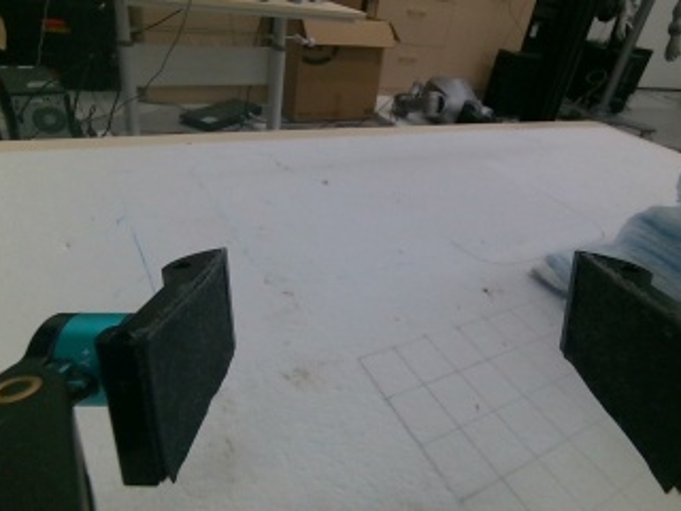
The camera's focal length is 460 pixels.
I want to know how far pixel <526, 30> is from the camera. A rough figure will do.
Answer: 300 centimetres
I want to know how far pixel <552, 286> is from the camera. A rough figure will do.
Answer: 28 centimetres
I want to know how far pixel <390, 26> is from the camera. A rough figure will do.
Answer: 242 centimetres
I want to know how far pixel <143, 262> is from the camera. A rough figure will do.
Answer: 25 centimetres
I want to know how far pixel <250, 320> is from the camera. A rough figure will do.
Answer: 22 centimetres
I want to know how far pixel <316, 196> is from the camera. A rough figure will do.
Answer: 34 centimetres
